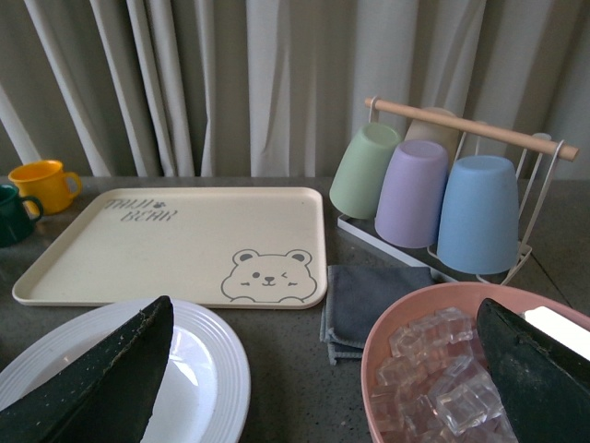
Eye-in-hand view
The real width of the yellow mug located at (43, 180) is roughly 9.7 centimeters.
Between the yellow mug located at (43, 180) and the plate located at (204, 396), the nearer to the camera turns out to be the plate.
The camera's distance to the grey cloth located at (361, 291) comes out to 41.2 centimeters.
